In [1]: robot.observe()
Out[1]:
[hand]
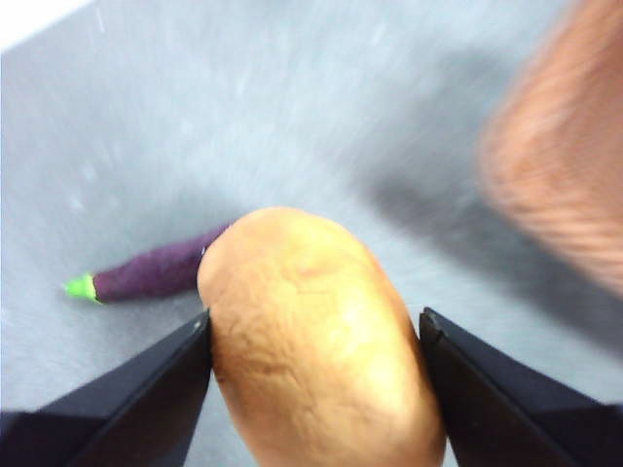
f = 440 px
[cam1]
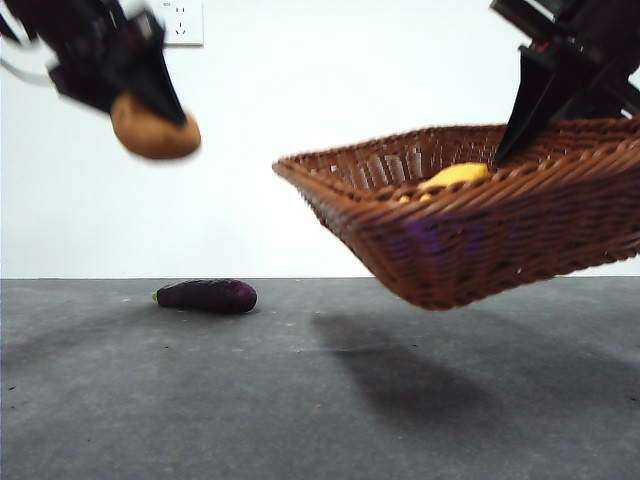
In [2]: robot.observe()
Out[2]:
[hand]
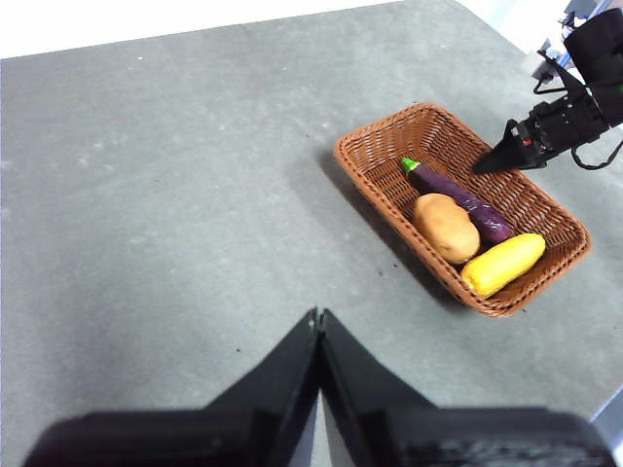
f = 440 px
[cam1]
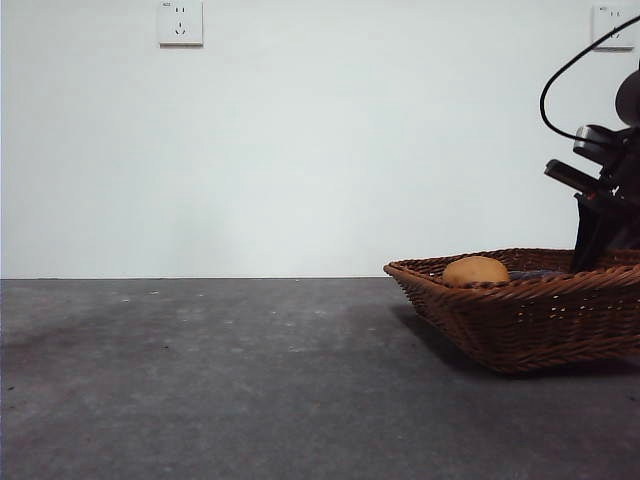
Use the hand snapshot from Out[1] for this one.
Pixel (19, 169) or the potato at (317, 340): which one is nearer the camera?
potato at (317, 340)
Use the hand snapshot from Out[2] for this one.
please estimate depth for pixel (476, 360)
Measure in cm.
48.8
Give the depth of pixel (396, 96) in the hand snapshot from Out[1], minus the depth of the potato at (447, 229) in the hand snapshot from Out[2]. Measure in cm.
-9.5
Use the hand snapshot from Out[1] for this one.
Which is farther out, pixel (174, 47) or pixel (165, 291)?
pixel (174, 47)
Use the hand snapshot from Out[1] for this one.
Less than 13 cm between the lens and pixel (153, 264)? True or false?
False
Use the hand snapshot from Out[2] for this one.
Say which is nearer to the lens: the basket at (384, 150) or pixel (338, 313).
pixel (338, 313)
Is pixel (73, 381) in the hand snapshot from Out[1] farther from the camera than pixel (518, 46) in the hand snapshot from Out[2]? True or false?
False
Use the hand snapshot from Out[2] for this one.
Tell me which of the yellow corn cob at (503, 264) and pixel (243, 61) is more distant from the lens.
pixel (243, 61)
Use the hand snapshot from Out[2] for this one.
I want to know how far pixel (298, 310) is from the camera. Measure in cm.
47.9
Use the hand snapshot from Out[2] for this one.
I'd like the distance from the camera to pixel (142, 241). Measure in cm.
49.0
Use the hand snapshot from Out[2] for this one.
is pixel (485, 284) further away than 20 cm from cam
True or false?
True
